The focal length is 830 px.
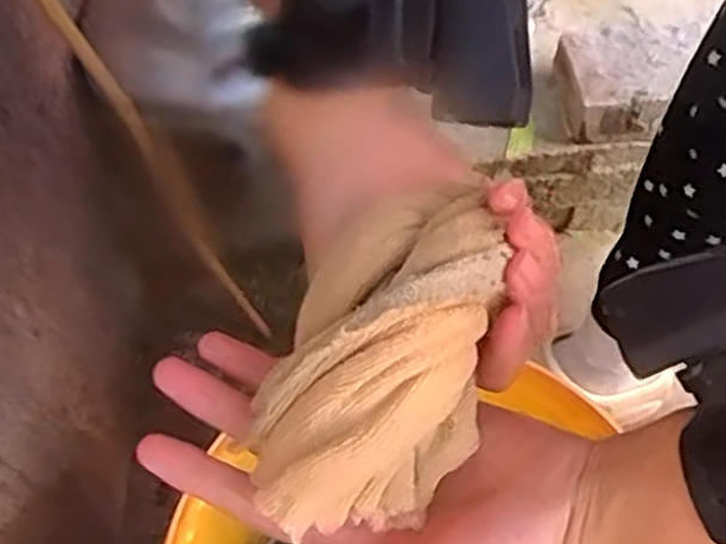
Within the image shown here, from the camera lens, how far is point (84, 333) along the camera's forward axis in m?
0.71

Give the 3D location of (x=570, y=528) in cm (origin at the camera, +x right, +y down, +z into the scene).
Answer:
(6.2, 7.6, 24.9)

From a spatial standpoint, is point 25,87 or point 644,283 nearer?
point 644,283

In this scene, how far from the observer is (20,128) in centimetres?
59.5

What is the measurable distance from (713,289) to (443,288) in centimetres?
8.0

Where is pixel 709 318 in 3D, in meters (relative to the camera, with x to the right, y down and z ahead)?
(0.101, 0.013, 0.245)

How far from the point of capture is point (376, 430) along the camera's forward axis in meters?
0.23

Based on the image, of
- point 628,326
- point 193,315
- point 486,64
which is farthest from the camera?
point 193,315

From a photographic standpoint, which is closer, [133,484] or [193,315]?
[133,484]

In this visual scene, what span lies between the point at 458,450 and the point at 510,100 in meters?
0.12

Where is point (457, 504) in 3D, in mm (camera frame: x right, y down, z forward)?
(30, 74, 264)

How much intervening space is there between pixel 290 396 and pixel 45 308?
431 mm

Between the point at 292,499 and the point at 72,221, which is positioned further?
the point at 72,221

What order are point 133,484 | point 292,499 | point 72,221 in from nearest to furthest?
point 292,499 → point 72,221 → point 133,484

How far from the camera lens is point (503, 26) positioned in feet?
0.96

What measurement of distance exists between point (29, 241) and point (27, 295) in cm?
4.0

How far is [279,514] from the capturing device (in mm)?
234

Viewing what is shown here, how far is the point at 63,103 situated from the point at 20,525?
35.6 cm

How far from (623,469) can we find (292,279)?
0.70m

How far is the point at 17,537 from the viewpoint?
53.5cm

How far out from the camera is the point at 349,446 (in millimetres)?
232

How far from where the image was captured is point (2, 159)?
1.800 ft

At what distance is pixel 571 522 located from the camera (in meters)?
0.25
